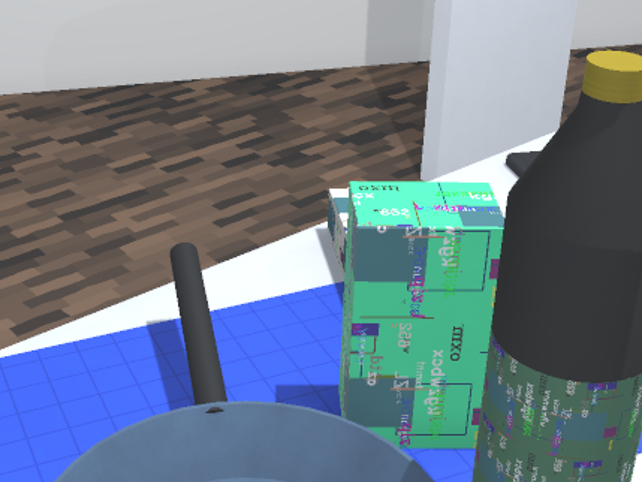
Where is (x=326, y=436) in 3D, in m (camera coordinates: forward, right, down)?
(0.693, 0.004, 0.125)

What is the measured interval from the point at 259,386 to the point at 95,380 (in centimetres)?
12.2

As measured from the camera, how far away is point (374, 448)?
0.68m

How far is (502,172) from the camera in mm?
1140

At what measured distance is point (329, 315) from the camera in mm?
882

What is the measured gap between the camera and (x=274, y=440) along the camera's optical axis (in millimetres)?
701

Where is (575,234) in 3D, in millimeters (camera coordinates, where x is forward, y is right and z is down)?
(516, 121, -3)

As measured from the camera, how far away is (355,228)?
2.187 ft

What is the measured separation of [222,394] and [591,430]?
25.2cm

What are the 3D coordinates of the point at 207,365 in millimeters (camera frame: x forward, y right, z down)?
(726, -77, 85)

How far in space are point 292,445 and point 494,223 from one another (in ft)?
0.63

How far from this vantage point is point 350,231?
0.70 m

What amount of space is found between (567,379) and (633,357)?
0.04m

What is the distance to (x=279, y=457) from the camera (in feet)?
2.30

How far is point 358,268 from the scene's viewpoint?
26.27 inches

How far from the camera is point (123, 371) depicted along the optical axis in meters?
0.80
